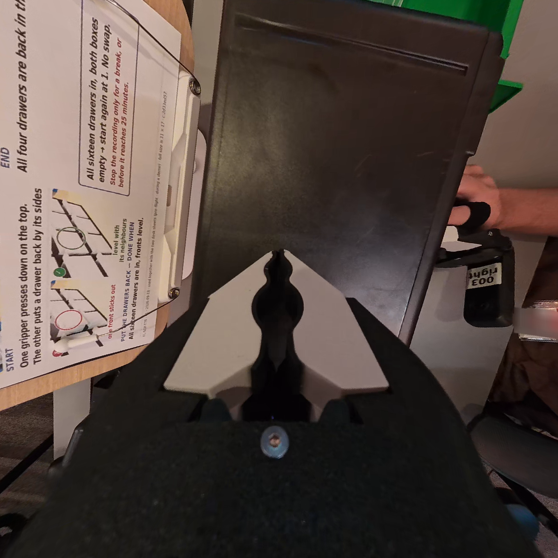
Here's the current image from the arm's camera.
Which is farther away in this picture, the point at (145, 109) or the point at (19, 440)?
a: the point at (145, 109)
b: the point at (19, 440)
b: the point at (19, 440)
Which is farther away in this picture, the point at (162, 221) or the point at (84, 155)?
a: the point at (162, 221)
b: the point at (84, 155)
a: the point at (162, 221)
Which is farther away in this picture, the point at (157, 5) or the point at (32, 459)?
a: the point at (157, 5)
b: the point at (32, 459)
b: the point at (32, 459)
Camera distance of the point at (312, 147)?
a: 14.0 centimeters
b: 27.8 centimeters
a: 14.0 centimeters
